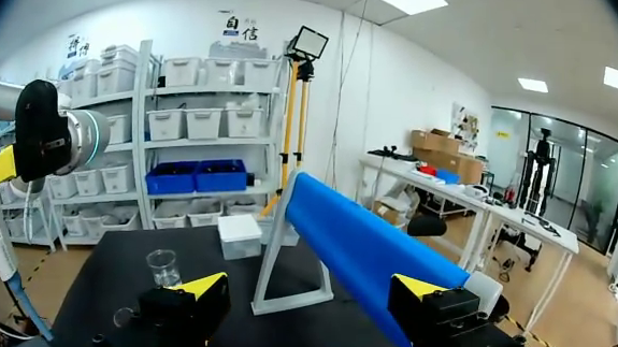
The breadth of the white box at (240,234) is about 10.7cm.
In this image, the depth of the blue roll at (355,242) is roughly 18.9cm.
